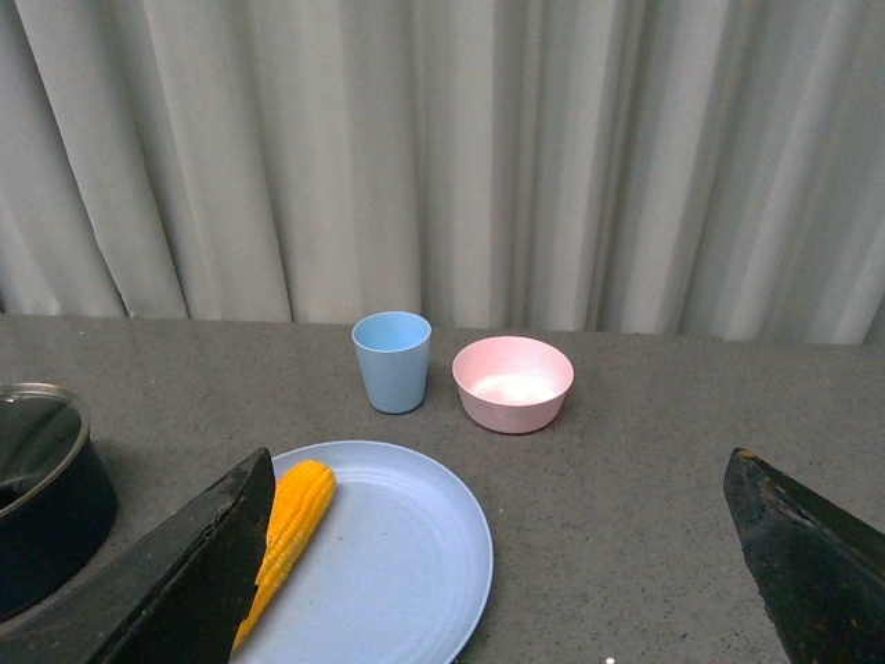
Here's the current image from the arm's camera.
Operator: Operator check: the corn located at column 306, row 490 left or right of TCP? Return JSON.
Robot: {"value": "left"}
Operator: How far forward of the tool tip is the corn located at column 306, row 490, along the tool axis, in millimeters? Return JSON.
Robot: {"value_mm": 226}
